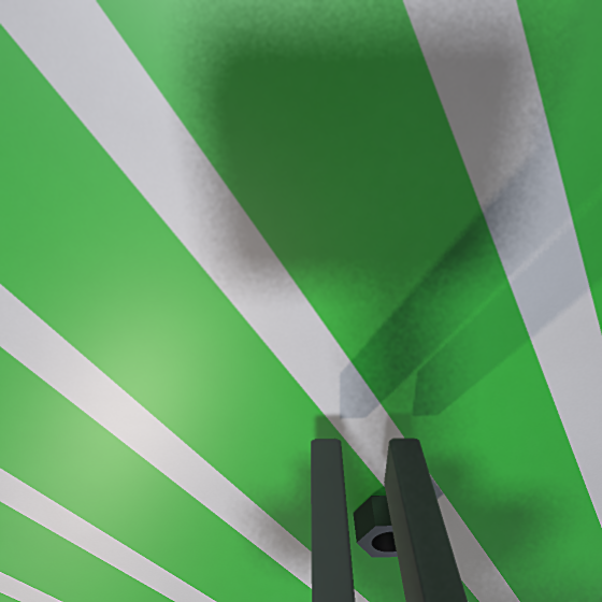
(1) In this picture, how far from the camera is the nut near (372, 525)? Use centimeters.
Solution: roughly 12.6 cm
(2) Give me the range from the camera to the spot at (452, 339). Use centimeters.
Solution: roughly 9.9 cm
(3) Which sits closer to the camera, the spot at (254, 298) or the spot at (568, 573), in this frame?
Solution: the spot at (254, 298)
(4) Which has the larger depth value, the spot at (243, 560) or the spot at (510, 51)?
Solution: the spot at (243, 560)
